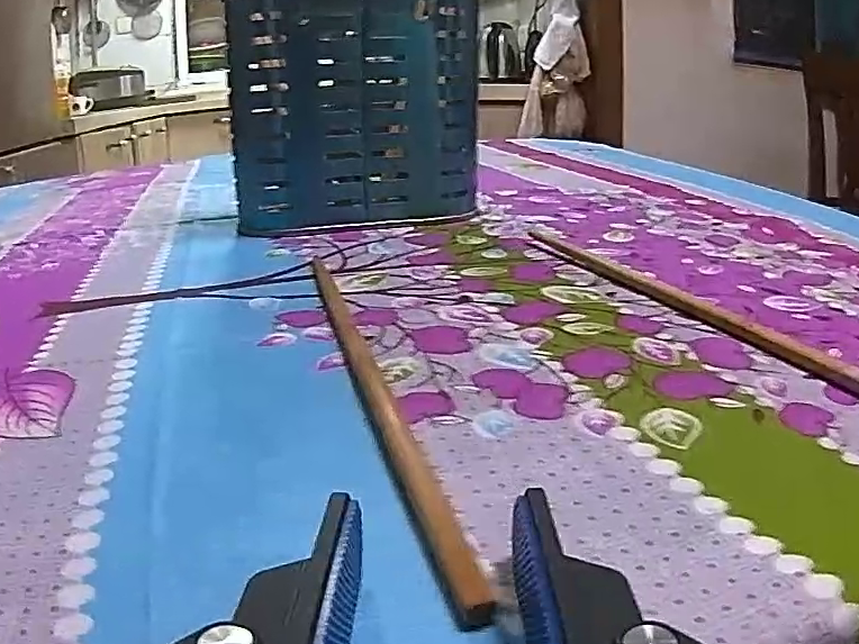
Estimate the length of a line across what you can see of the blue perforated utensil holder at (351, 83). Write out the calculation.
True size ≈ 13.9 cm
Opposite edges: (231, 111), (476, 99)
Size in the image = √((476 − 231)² + (111 − 99)²) = 245 px
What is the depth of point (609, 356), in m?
0.22
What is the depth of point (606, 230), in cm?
38.2
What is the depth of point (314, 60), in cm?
34.9
